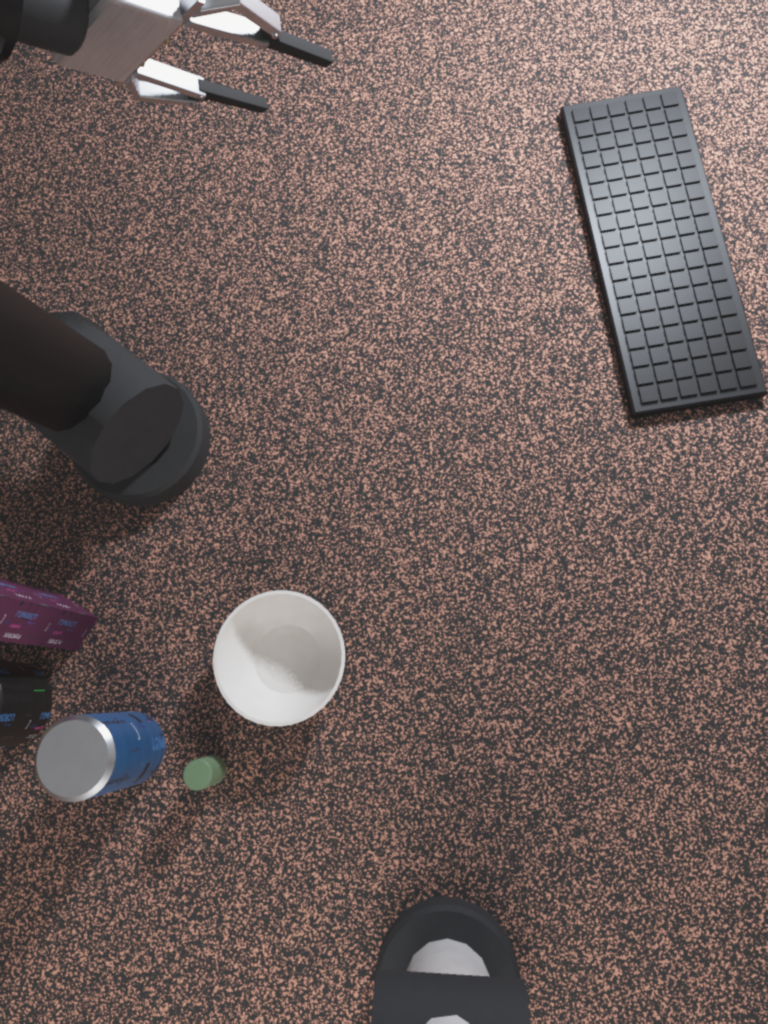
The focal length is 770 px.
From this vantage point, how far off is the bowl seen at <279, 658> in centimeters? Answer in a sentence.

From the viewpoint of this photo, the bowl seen at <279, 658> is 72.9 cm away.

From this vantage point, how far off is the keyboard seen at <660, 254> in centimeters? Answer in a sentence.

From the viewpoint of this photo, the keyboard seen at <660, 254> is 78.2 cm away.

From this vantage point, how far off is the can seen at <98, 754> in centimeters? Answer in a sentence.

From the viewpoint of this photo, the can seen at <98, 754> is 60.5 cm away.

